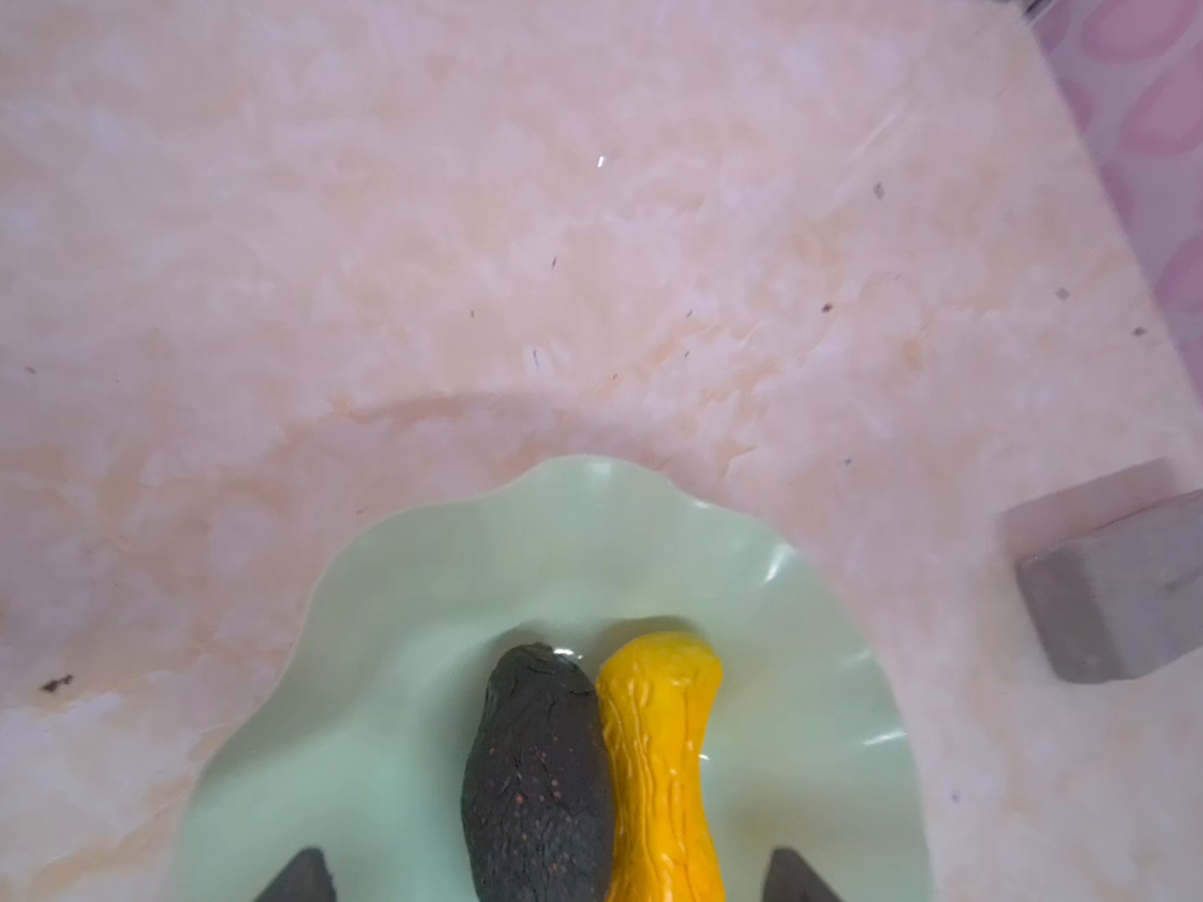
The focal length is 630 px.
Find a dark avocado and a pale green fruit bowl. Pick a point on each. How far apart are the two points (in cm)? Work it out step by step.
Dark avocado: pixel (538, 801), depth ≈ 18.8 cm
Pale green fruit bowl: pixel (367, 647), depth ≈ 18.4 cm
Gap across the image ≈ 6.7 cm
Depth gap = 18.8 - 18.4 = 0.4 cm
Distance = √(gap across the image² + depth gap²) = √(6.7² + 0.4²) = 6.7 cm
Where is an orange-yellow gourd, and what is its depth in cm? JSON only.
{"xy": [660, 832], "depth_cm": 20.0}
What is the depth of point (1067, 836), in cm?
30.7
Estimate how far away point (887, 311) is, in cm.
35.4
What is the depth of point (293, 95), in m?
0.275
